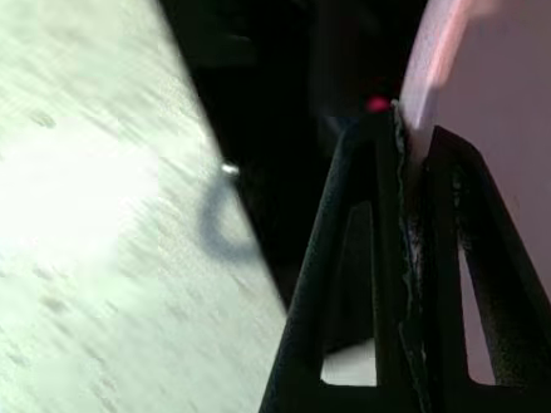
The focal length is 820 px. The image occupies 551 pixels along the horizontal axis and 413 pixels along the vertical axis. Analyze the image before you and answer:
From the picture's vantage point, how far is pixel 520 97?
0.163 meters

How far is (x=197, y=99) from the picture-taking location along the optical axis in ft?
0.853

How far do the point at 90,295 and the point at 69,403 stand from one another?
40mm

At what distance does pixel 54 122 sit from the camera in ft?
0.865

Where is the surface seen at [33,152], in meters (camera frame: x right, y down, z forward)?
(-0.078, -0.017, 0.265)

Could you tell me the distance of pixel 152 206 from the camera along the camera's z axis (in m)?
0.271

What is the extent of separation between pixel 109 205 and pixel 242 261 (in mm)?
48

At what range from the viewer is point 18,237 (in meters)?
0.271

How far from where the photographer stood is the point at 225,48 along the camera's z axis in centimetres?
25.4

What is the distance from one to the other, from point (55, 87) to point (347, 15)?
95 millimetres

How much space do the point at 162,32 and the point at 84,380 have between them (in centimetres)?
12.2

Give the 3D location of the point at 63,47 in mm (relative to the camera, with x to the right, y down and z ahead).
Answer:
(-67, -51, 258)

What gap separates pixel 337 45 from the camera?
0.252 m

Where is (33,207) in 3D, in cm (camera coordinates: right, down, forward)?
(-7.9, 0.0, 26.9)

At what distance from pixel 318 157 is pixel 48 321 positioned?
0.106 metres

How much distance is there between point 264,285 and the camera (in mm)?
275

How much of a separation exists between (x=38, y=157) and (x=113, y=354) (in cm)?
7.2

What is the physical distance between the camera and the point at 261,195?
268 millimetres
